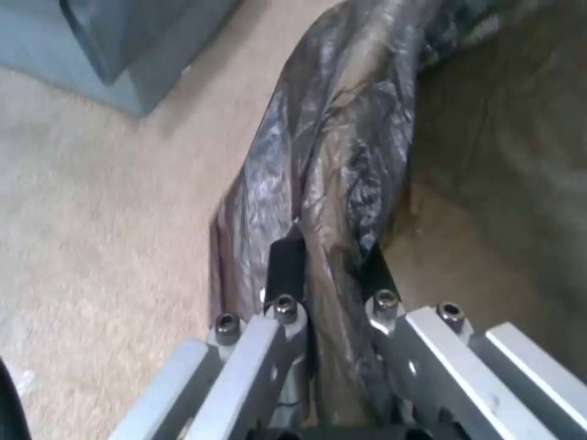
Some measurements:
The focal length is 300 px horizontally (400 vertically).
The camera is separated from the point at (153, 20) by 406 mm.
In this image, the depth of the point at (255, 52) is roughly 581 mm.
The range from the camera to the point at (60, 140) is 478 mm.
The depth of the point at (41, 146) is 473 mm.
